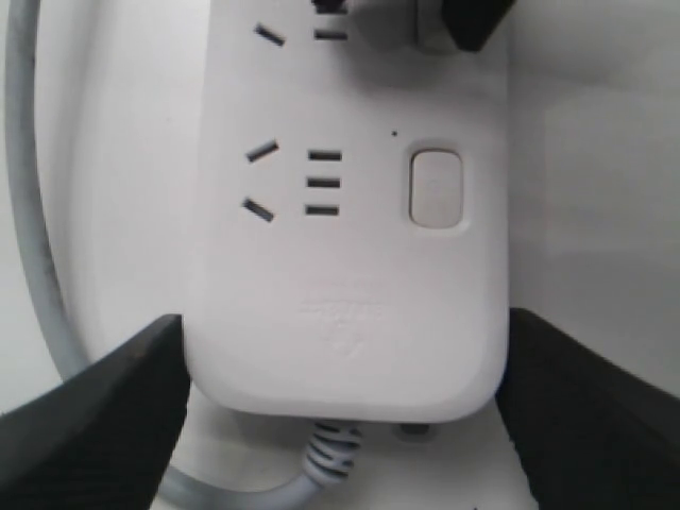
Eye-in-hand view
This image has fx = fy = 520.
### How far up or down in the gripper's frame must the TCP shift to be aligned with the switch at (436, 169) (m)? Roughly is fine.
Move 0.04 meters up.

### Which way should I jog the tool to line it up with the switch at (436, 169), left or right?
My answer: right.

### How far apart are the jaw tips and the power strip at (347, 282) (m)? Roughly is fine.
The power strip at (347, 282) is 0.02 meters away.

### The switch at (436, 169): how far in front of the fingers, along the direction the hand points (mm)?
10 millimeters or so.

